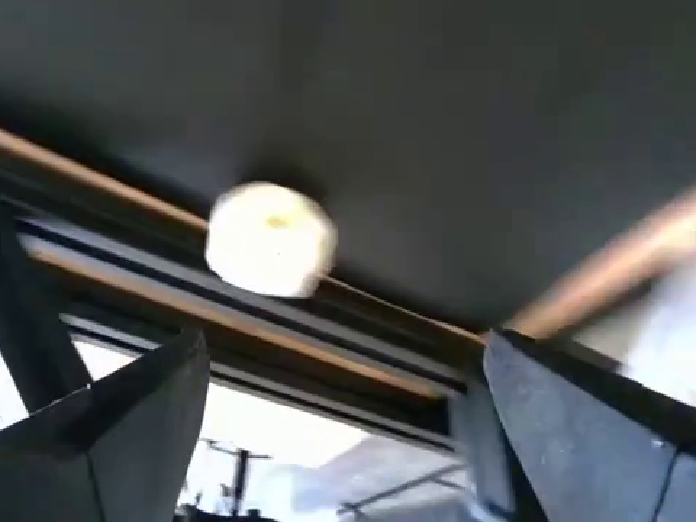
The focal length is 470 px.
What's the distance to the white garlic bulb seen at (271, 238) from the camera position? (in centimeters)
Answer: 16.3 centimeters.
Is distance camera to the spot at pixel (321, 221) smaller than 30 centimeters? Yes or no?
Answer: Yes.
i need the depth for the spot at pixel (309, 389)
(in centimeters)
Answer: 23.5 centimeters.
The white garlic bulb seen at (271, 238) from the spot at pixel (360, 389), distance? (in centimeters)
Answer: 11.5 centimeters.
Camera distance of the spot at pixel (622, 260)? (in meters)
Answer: 0.192 meters.
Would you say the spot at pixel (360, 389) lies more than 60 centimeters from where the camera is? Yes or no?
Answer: No.
